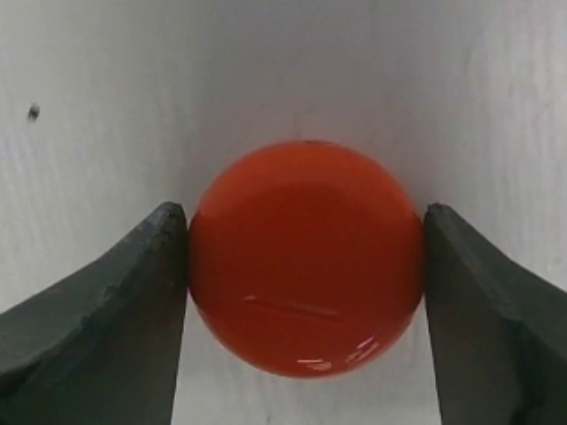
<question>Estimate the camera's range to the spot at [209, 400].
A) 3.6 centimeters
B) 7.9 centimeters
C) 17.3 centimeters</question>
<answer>C</answer>
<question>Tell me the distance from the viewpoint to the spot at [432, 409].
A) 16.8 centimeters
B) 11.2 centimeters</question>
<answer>A</answer>
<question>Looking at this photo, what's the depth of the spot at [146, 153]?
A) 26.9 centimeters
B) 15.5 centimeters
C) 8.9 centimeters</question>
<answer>B</answer>
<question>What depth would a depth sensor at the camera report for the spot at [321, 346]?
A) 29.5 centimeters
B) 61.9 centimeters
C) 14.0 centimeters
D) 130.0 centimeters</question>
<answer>C</answer>
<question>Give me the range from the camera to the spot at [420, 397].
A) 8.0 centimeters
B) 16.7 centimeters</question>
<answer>B</answer>
